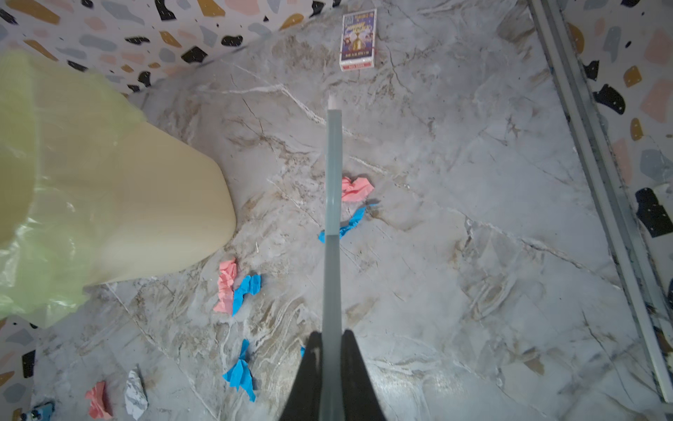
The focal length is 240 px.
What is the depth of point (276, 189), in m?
0.43
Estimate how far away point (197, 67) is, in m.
0.55
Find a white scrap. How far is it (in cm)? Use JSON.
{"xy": [134, 396], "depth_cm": 44.0}
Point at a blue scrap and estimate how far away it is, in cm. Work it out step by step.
Location: (251, 284)
Edge pixels: (232, 302), (260, 276)
Size in pixels = sqrt((260 - 232)^2 + (302 - 276)^2) = 38 px
Actual size ≈ 6.7 cm
Distance = focal length * actual size / size in pixels = 240 * 6.7 / 38 = 42.3 cm
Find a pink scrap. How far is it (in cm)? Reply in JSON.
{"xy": [228, 266], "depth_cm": 41.3}
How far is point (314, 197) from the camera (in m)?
0.40
